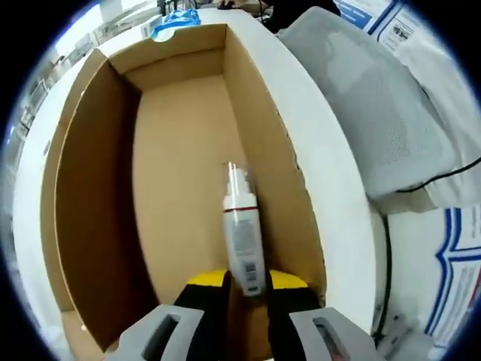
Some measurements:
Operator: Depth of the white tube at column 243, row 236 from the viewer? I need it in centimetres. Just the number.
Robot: 10.9
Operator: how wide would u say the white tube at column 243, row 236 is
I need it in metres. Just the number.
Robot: 0.026
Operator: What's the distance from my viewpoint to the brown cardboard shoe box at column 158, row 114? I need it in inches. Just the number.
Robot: 6.0
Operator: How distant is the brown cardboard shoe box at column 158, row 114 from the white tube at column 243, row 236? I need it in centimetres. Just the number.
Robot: 17.2
